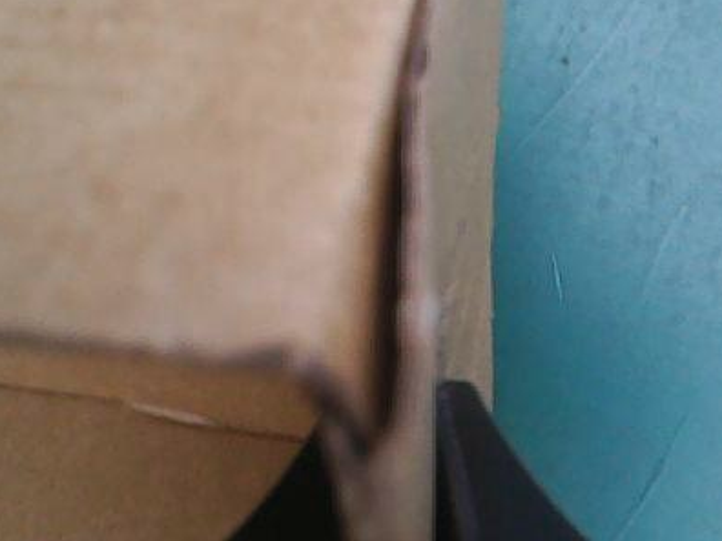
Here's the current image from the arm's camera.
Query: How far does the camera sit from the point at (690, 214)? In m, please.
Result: 0.219 m
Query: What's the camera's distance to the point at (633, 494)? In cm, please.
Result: 22.6 cm
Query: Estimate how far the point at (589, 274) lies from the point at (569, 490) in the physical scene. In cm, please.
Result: 5.5 cm
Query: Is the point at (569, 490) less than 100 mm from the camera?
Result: no
